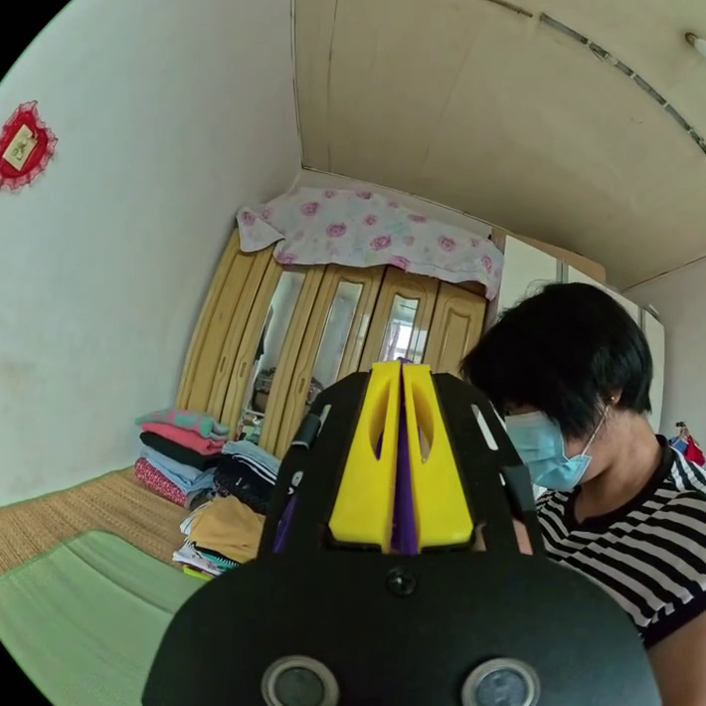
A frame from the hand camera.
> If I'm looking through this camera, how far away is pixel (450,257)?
6.3 ft
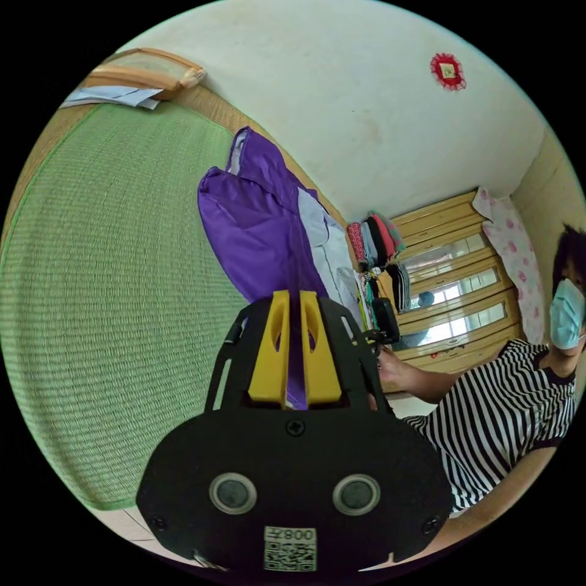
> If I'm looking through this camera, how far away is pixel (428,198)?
4.1 ft
